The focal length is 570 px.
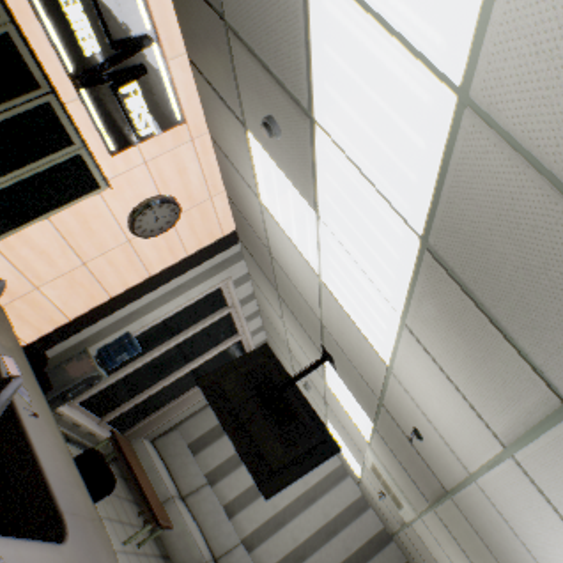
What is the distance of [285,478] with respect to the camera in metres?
5.58

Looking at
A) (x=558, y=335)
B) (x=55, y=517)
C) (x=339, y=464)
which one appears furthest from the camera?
(x=339, y=464)

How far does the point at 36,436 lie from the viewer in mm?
4876

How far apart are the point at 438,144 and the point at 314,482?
9.73 meters

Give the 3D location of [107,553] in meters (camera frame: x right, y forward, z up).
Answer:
(-1.31, 4.85, -2.10)

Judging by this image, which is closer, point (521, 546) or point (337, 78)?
point (337, 78)

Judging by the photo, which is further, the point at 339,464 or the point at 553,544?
the point at 339,464

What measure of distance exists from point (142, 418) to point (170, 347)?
225 cm

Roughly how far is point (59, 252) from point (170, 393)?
536cm

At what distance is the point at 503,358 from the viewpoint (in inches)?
104

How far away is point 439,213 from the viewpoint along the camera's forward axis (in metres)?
2.43

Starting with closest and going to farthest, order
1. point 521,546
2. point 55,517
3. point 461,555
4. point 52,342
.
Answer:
point 521,546, point 55,517, point 461,555, point 52,342

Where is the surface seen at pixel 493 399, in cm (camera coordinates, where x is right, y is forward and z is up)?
(117, 301, -64)

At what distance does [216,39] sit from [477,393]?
9.54 feet

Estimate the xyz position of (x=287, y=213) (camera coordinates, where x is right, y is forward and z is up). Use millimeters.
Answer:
(77, 4735, 583)

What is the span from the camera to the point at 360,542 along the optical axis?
34.0 feet

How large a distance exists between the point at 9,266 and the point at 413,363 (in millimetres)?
4035

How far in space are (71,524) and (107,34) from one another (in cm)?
356

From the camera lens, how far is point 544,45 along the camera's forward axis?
1414mm

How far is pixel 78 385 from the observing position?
736 centimetres

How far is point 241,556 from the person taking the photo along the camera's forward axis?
10.4 m

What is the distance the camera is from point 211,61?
432cm
